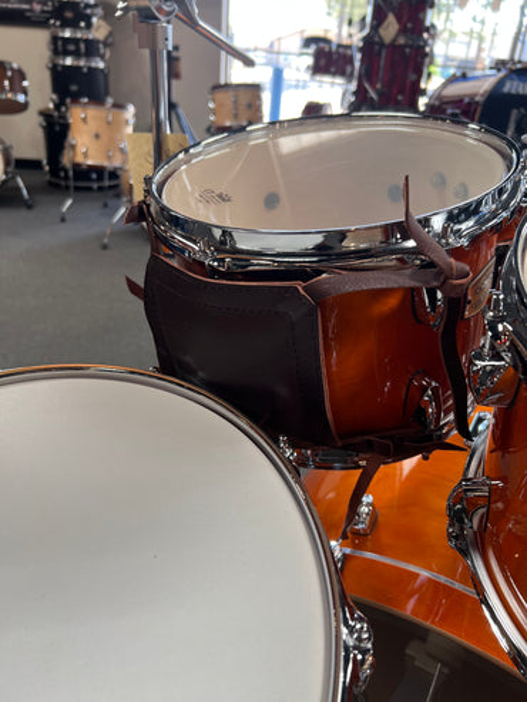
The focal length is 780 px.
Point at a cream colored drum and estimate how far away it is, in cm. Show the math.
Position in the image: (98, 133)
Edges: (91, 165), (106, 103)
Apparent size = sqrt((106 - 91)^2 + (165 - 103)^2) = 64 px
Actual size ≈ 39.0 cm
Distance from the camera = focal length * actual size / apparent size = 780 * 39.0 / 64 = 475.3 cm
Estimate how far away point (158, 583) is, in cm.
143.8
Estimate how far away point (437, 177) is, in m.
1.999
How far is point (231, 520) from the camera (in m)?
1.477
